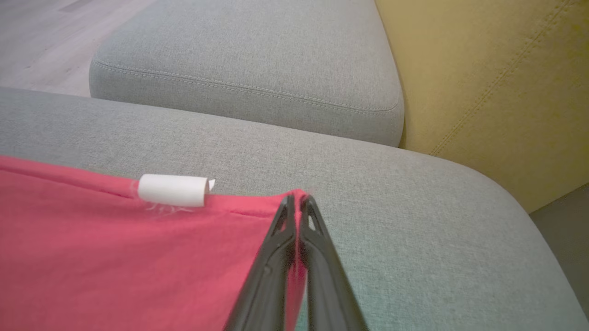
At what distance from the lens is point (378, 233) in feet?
0.590

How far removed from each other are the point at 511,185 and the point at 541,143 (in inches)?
3.74

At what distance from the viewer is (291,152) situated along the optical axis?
0.742 feet

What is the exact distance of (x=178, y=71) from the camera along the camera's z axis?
1.108ft

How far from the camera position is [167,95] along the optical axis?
345 millimetres

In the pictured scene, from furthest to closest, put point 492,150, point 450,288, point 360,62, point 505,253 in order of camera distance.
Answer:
point 360,62
point 492,150
point 505,253
point 450,288

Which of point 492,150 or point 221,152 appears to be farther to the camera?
point 492,150

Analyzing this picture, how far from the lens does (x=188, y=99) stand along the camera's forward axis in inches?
13.64

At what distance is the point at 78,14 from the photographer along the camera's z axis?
1110 millimetres

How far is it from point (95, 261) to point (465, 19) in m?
0.487

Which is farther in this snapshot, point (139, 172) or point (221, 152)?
point (221, 152)

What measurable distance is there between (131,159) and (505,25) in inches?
16.27

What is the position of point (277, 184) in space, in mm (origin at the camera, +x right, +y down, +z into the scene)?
(-14, 0, 193)

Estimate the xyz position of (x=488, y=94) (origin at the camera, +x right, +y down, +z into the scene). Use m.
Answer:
(0.246, -0.113, 0.278)

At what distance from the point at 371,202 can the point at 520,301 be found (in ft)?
0.449

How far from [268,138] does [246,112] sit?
0.450ft

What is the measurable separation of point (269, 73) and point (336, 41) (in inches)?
6.52

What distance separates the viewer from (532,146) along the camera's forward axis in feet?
0.979

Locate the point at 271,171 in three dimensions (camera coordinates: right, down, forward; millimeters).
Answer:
(-21, -11, 202)

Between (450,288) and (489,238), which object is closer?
(450,288)

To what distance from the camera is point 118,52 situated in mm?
341

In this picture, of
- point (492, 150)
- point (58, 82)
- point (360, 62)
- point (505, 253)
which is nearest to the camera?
point (505, 253)

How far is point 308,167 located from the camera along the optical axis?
21.5cm
